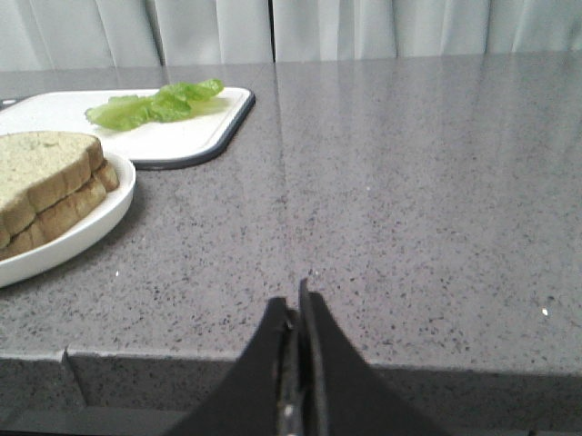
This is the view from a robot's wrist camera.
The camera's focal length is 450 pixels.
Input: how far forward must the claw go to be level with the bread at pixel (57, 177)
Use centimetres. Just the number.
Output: 18.3
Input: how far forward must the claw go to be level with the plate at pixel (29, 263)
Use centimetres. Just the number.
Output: 12.6
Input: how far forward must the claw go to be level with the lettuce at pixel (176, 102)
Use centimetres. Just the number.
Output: 39.7
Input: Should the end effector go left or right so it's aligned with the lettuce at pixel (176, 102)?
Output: left
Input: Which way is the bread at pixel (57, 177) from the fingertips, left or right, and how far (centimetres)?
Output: left: 15.5
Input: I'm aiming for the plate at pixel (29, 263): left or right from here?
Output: left
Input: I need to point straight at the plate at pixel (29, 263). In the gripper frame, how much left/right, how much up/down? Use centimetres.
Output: left: 14.8, down: 4.7
